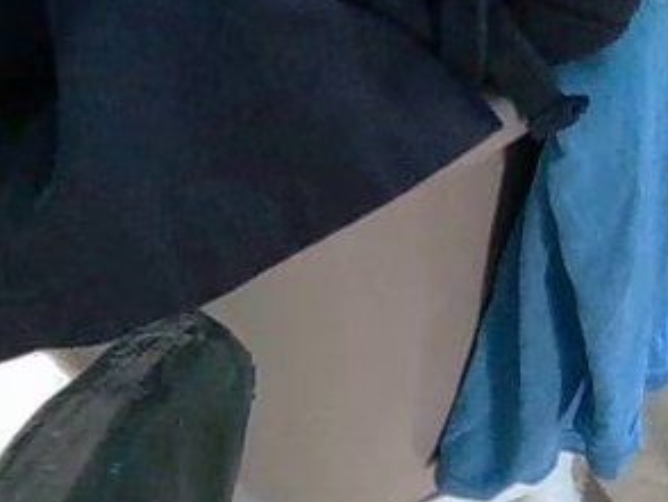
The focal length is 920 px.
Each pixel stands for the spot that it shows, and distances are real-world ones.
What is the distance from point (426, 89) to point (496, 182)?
0.259 feet

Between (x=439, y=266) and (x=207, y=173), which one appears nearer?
(x=207, y=173)

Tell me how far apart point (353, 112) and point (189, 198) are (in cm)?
4.4

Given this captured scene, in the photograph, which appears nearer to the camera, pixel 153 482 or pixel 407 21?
pixel 153 482

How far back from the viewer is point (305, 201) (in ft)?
0.758

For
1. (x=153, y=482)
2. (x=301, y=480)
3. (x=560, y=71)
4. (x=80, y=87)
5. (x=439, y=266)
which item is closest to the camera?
(x=153, y=482)

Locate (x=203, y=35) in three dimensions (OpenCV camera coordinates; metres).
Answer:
(-0.028, -0.047, 0.216)

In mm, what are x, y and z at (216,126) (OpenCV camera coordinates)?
(-26, -28, 221)

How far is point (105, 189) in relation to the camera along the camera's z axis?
0.716ft

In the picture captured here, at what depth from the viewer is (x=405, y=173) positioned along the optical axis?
236 millimetres

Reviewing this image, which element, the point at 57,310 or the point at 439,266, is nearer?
the point at 57,310

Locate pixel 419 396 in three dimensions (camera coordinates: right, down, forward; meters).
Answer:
(0.037, 0.064, 0.406)

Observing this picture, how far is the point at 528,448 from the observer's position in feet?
1.336

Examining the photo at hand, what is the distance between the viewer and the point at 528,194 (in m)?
0.318

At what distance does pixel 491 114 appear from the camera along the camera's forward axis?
0.251 m

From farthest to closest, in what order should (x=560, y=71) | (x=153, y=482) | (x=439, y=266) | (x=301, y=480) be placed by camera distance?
(x=301, y=480) > (x=439, y=266) > (x=560, y=71) > (x=153, y=482)

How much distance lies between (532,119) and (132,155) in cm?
11.1

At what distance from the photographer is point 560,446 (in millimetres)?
411

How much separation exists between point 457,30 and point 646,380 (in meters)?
0.223

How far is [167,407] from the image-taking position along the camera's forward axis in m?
0.082

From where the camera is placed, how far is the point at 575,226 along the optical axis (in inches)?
11.65

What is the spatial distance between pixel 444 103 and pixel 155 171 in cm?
7.5

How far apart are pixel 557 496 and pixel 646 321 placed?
11.36 inches
